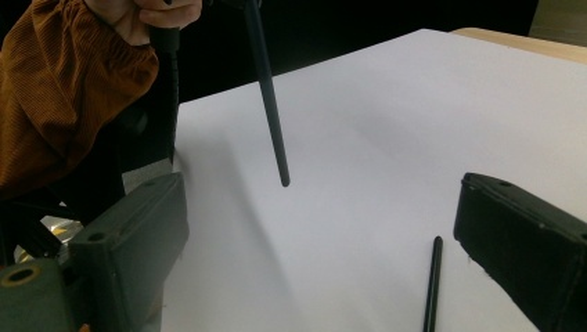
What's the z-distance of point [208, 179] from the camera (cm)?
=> It's about 33.1 centimeters away.
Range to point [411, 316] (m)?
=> About 0.172 meters.
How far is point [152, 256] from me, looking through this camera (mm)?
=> The depth is 66 millimeters.
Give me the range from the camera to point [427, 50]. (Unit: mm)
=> The depth is 489 millimeters.
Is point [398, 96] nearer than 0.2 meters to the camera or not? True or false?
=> false
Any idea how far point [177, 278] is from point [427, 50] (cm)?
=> Somewhere around 48.7 centimeters.
